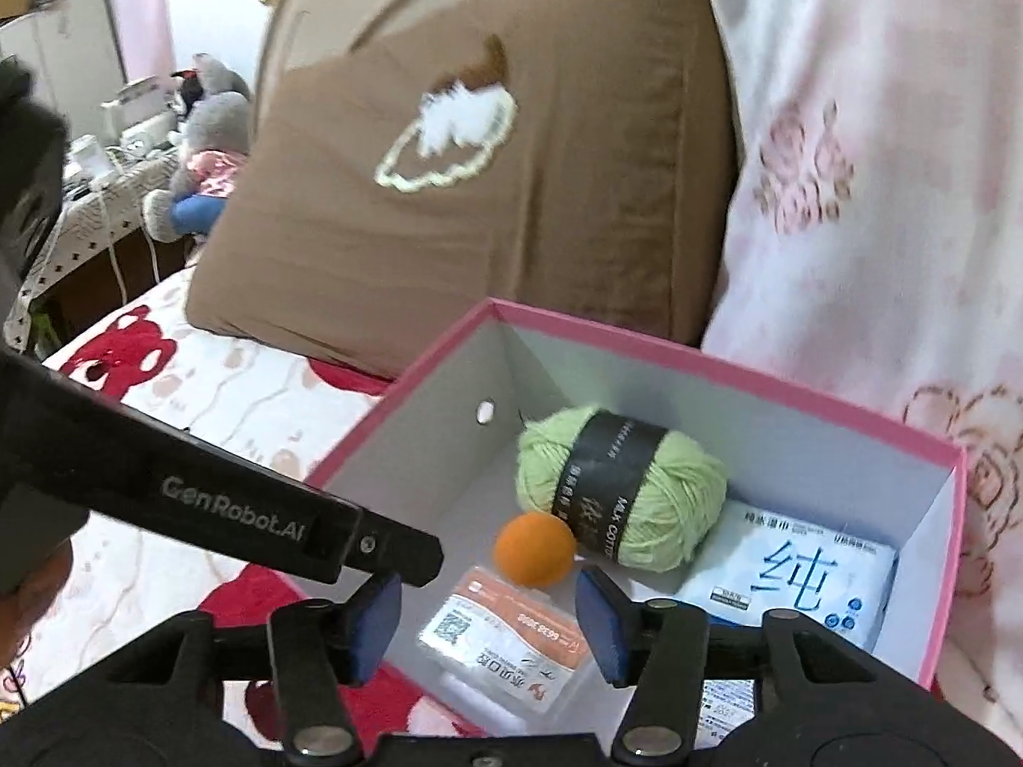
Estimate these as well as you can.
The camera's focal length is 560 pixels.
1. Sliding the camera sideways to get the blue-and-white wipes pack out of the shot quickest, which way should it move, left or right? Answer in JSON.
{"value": "left"}
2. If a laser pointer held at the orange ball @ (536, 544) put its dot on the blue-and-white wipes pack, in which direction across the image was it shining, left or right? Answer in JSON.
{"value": "right"}
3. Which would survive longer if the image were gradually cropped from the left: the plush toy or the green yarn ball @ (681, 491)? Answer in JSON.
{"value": "the green yarn ball"}
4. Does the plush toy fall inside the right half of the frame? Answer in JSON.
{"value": "no"}
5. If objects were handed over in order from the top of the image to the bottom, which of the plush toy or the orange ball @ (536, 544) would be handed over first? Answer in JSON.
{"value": "the plush toy"}
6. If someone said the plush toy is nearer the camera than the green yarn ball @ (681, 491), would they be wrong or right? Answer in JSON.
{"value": "wrong"}
